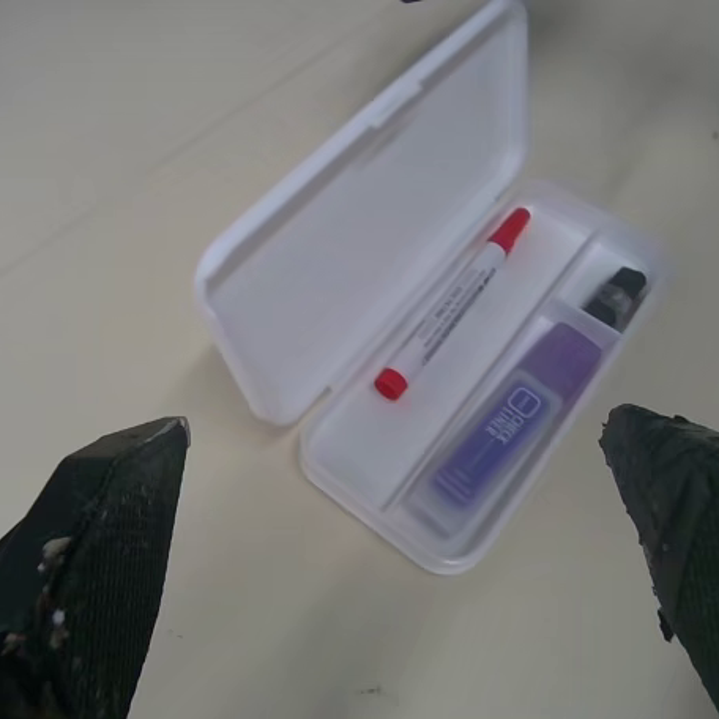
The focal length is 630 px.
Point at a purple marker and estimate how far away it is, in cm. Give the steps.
Position in the image: (557, 369)
Endpoints: (487, 412), (532, 447)
Span in the image = sqrt((532 - 487)^2 + (447 - 412)^2) = 57 px
Actual span ≈ 2.3 cm
Depth = focal length * actual span / span in the image = 630 * 2.3 / 57 = 25.4 cm
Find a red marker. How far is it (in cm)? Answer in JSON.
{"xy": [448, 311], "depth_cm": 28.3}
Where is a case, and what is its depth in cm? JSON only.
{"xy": [325, 276], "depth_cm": 23.4}
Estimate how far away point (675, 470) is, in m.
0.08
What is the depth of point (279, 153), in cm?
33.7
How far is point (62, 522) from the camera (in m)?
0.07
